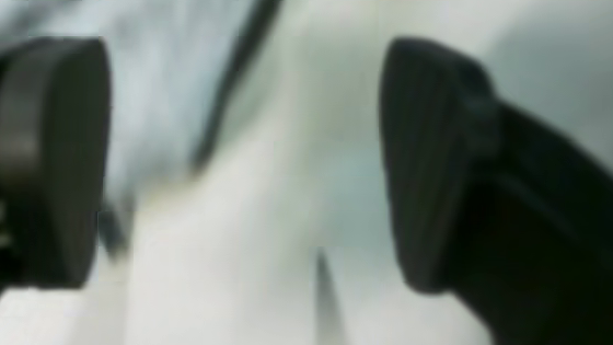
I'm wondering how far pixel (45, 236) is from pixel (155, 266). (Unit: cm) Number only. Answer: 10
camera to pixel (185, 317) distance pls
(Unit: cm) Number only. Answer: 18
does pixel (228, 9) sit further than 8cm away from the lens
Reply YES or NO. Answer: YES
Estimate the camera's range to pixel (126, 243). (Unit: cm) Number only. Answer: 18
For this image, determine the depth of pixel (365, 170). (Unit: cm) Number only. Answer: 19
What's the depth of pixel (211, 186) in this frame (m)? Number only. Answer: 0.18
